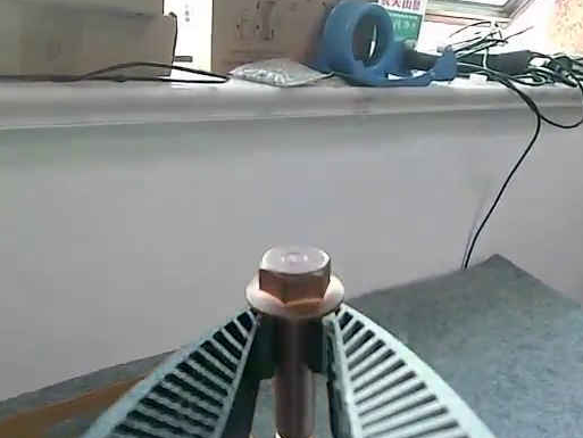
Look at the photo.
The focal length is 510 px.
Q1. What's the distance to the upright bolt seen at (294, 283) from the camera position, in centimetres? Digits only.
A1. 11.2

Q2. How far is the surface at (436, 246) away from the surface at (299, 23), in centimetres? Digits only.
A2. 34.8

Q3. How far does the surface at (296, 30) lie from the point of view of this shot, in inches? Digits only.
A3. 20.4

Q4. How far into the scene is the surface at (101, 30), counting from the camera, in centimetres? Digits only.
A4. 37.6

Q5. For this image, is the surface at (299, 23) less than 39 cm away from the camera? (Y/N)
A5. N

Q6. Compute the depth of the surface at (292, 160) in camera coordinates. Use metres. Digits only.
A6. 0.517

